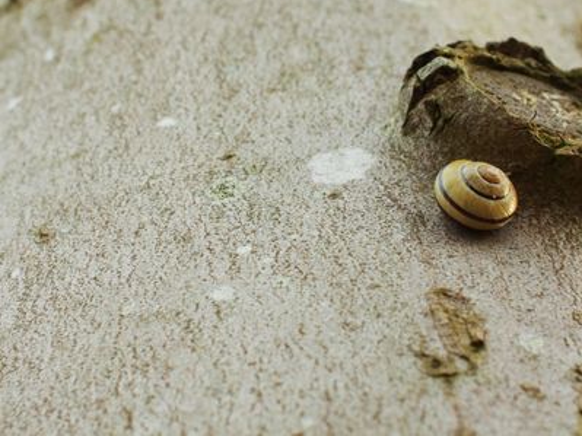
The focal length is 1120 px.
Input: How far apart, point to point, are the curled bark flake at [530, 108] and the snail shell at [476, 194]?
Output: 34mm
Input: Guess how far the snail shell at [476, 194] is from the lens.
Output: 243mm
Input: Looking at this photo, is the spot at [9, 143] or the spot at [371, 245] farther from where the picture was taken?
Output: the spot at [9, 143]
